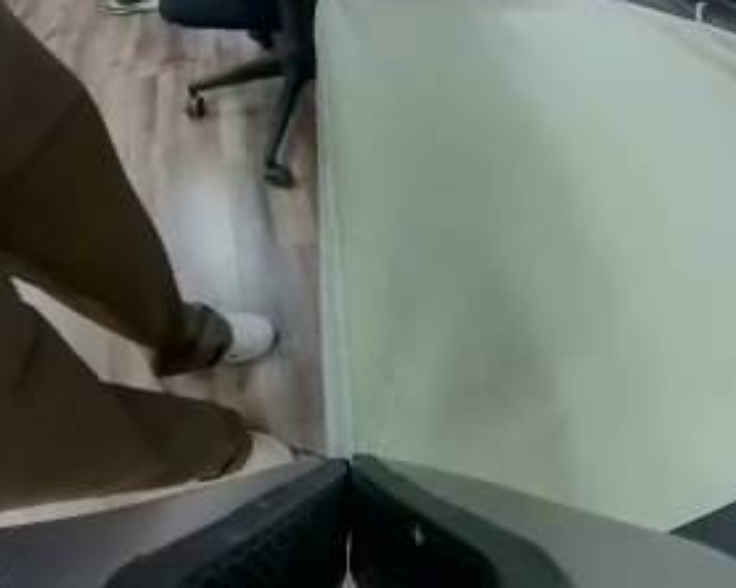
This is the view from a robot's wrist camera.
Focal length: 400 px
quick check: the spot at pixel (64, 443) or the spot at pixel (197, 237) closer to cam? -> The spot at pixel (64, 443).
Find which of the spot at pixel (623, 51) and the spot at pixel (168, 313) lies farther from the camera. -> The spot at pixel (168, 313).
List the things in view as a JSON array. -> ["person's legs in brown trousers", "white shoes", "office chair", "pale green table-like surface", "floor", "gripper fingers"]
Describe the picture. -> A gripper hangs over the edge of a pale green surface, with a person in brown trousers and white shoes standing beside it and a dark wheeled chair nearby.
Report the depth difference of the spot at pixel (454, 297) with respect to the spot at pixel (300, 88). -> -33.0 inches.
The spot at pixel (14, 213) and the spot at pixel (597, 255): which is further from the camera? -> The spot at pixel (14, 213).
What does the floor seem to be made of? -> Wood or wood-look planks
